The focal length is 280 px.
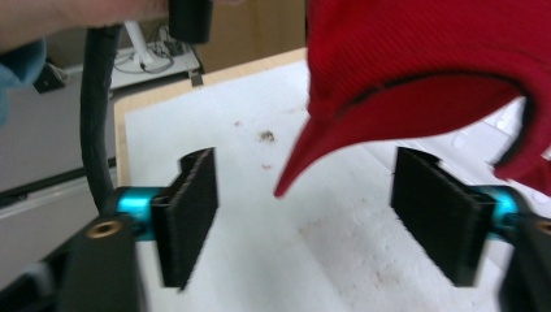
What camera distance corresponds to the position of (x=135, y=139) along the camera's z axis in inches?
15.06

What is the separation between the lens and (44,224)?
1122mm

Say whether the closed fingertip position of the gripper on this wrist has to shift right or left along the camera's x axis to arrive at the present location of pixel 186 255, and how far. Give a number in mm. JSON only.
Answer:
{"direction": "left", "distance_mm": 33}

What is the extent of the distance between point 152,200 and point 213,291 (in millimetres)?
175

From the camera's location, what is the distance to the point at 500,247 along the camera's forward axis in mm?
229

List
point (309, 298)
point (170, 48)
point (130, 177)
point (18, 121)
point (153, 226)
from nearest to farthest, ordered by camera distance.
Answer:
point (153, 226) < point (309, 298) < point (130, 177) < point (18, 121) < point (170, 48)

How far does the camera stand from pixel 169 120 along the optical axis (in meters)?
0.410

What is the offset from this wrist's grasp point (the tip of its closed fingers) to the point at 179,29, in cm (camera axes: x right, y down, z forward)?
(-6.2, -7.7, 4.5)

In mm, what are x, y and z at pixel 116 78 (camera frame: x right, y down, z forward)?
(-1032, -500, 1824)

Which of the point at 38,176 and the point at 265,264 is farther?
the point at 38,176

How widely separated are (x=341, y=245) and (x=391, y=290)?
1.99 inches

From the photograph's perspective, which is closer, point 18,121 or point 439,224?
point 439,224

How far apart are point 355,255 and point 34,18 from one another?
0.825ft

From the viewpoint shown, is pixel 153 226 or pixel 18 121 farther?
pixel 18 121

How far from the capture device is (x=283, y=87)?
1.490 ft

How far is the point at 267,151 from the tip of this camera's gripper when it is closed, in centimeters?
23.0

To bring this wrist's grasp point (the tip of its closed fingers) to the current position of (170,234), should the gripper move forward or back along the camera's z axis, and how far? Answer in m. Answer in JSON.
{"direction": "back", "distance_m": 0.040}

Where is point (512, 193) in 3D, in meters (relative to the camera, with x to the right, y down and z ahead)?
(0.064, 0.010, 0.075)

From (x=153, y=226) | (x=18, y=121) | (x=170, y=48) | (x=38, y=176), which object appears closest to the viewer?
(x=153, y=226)

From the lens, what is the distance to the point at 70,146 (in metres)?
1.483

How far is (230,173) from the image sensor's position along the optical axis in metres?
0.318

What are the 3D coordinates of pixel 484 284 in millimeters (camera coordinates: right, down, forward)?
(156, 96, 209)

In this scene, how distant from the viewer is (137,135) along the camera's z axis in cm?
38.7

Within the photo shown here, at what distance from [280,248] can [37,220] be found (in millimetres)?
1335

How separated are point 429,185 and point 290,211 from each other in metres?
0.195

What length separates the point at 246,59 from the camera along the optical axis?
1860 millimetres

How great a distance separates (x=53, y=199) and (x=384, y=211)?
1441 mm
